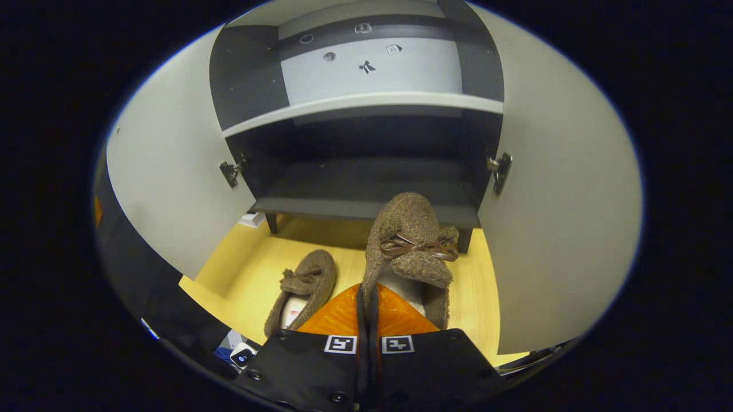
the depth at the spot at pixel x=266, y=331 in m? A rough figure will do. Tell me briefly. Somewhere near 0.17m.
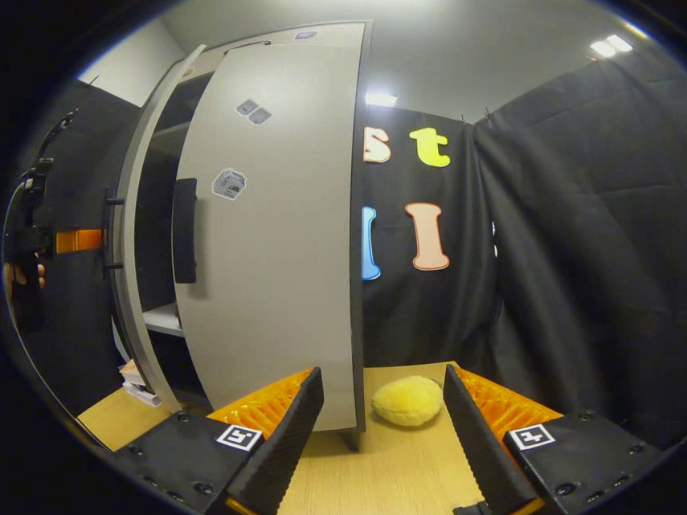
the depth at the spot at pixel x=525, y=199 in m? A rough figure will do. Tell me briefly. Somewhere near 0.71m.
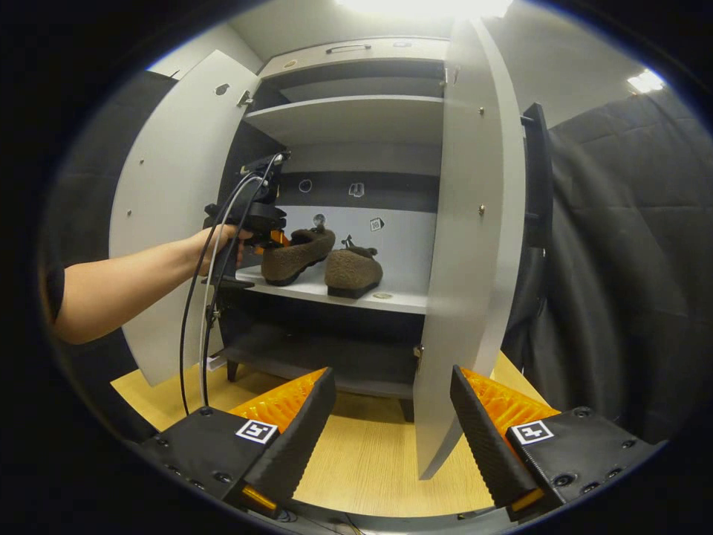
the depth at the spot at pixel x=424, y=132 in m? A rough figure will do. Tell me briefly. Somewhere near 0.48m.
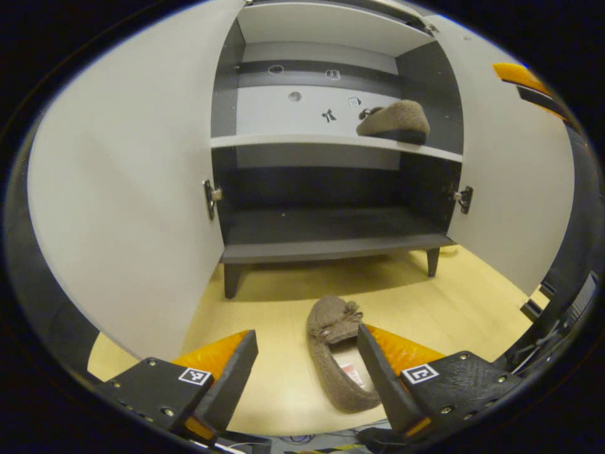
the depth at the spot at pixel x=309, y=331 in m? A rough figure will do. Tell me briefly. Somewhere near 0.26m.
